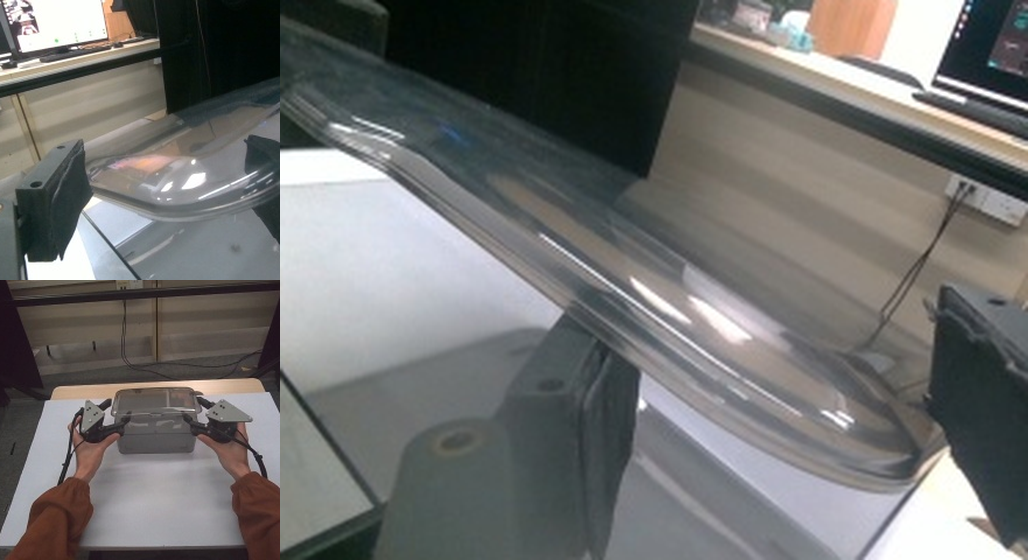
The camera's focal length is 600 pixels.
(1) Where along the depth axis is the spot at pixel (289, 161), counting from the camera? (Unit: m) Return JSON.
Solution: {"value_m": 0.492}
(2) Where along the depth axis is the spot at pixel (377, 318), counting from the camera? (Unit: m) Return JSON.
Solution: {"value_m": 0.289}
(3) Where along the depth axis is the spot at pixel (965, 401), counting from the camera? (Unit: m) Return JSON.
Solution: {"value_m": 0.080}
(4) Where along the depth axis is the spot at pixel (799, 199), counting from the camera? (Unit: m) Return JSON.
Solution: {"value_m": 1.514}
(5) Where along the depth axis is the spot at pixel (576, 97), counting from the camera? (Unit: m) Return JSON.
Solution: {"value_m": 1.451}
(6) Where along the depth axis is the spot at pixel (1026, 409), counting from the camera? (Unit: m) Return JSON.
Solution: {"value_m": 0.067}
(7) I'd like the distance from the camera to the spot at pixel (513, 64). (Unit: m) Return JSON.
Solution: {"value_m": 1.456}
